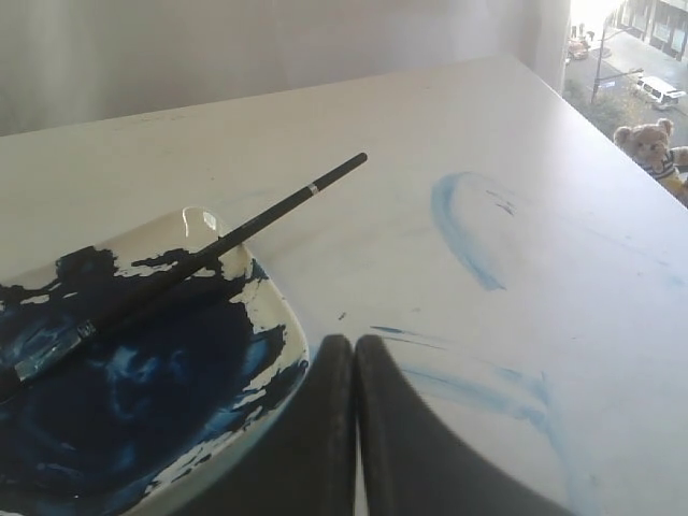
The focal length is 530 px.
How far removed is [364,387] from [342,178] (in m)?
0.414

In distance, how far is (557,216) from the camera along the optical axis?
411 millimetres

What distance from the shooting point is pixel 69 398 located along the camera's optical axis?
320mm

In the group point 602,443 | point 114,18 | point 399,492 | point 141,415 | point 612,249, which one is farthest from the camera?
point 114,18

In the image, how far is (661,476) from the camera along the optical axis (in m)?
0.242

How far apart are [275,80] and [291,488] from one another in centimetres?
75.0

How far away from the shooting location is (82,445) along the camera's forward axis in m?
0.293

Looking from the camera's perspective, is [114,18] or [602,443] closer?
[602,443]

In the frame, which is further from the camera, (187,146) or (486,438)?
(187,146)

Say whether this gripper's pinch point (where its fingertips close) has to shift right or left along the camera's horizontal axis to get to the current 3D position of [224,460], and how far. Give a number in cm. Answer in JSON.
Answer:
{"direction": "left", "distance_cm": 6.3}

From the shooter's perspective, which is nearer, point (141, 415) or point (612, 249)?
point (141, 415)

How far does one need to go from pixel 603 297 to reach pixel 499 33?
1.722ft

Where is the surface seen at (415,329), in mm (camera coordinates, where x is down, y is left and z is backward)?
(60, -45, -332)

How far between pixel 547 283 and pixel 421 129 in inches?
10.36

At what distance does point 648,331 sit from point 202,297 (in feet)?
0.938

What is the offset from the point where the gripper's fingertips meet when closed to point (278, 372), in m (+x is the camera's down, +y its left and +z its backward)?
(0.044, 0.038, -0.180)

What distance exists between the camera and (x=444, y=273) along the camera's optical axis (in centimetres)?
37.2

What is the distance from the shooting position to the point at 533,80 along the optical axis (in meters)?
0.635

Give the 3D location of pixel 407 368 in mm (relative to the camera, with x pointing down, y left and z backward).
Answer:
(78, -38, -309)

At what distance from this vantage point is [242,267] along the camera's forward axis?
0.387 meters

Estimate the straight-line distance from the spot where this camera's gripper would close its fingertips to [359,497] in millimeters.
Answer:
156

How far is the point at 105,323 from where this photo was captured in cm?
36.9

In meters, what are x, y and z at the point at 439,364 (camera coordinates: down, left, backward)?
(0.076, -0.056, -0.309)

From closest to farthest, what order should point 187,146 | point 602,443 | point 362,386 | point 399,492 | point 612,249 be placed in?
point 399,492, point 362,386, point 602,443, point 612,249, point 187,146

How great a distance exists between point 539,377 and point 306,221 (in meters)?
0.226

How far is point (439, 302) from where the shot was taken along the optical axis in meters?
0.350

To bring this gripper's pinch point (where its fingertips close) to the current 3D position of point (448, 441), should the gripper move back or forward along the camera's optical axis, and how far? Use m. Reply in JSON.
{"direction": "back", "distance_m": 0.044}
